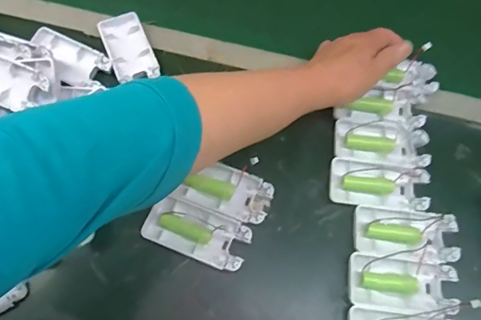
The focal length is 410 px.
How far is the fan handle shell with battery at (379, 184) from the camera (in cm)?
40.3
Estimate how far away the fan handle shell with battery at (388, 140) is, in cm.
42.8
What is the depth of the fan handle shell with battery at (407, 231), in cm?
38.8
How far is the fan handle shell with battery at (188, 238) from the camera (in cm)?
38.3
